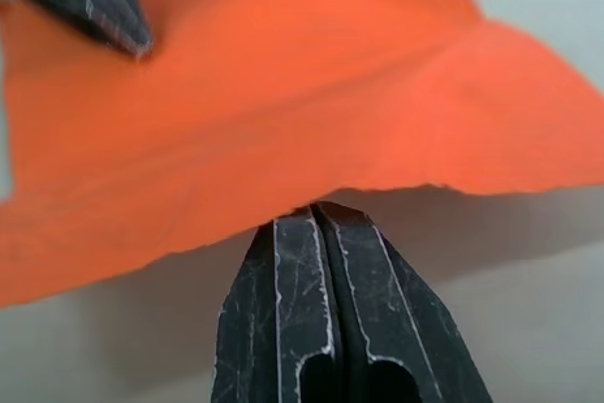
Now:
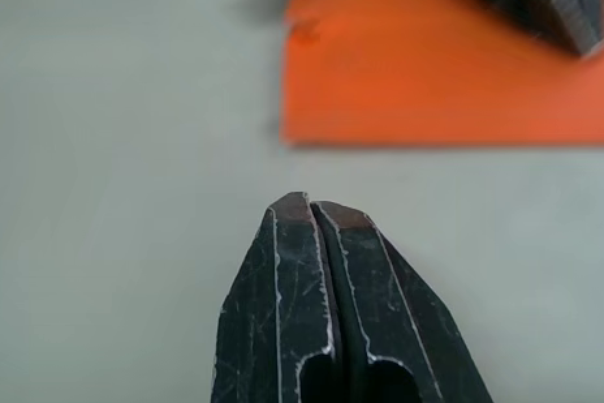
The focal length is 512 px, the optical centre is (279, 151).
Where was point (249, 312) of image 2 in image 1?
on the gripper
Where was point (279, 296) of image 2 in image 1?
on the gripper
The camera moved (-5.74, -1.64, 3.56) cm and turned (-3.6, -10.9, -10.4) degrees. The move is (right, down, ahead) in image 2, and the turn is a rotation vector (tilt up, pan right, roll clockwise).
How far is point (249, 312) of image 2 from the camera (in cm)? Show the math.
Same point in image 1: it moves with the camera, so can't triangulate
Depth by eye ~ 6.5 cm
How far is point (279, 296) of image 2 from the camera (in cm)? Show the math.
Same point in image 1: it moves with the camera, so can't triangulate
Depth by eye ~ 6.4 cm
